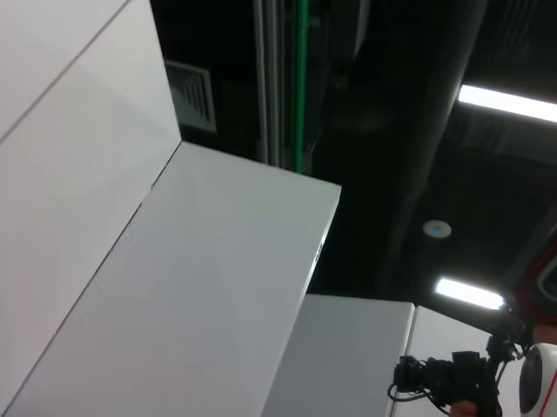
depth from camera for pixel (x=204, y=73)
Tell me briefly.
In camera coordinates, pixel (x=204, y=73) has a depth of 283 centimeters.
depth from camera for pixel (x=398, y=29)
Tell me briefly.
In camera coordinates, pixel (x=398, y=29) has a depth of 260 centimeters.
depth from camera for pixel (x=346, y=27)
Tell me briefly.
In camera coordinates, pixel (x=346, y=27) has a depth of 253 centimeters.
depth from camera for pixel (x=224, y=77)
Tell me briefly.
In camera coordinates, pixel (x=224, y=77) has a depth of 280 centimeters.
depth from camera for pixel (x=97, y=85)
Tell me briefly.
In camera coordinates, pixel (x=97, y=85) has a depth of 85 centimeters.
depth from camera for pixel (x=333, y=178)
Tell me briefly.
In camera coordinates, pixel (x=333, y=178) has a depth of 358 centimeters.
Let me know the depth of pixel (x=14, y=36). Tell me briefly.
From where the picture was taken, pixel (x=14, y=36) is about 67 centimeters away.
